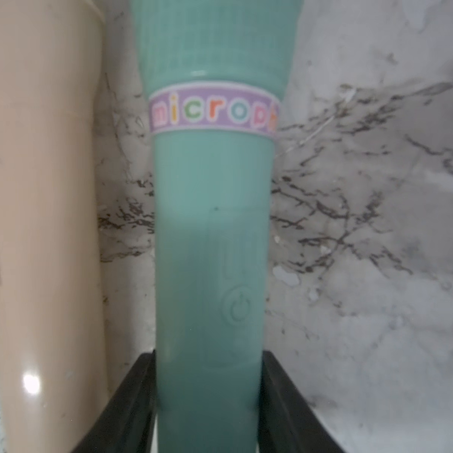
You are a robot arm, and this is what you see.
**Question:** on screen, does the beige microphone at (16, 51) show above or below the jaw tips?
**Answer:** The beige microphone at (16, 51) appears above the jaw tips in the picture.

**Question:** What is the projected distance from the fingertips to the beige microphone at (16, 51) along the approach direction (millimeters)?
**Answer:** I'd say 12 mm.

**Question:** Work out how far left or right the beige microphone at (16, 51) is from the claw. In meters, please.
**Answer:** Approximately 0.047 m to the left.

